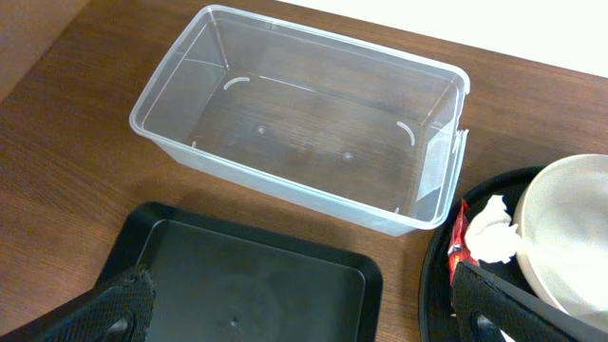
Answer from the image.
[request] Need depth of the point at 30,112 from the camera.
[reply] 0.420 m, roughly.
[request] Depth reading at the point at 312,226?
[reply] Somewhere near 0.359 m.
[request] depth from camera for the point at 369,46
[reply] Approximately 0.345 m.
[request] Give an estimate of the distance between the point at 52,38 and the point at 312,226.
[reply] roughly 0.491 m
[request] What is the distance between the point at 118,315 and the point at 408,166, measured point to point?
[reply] About 0.362 m apart.
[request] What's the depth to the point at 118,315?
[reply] I'd say 0.078 m.
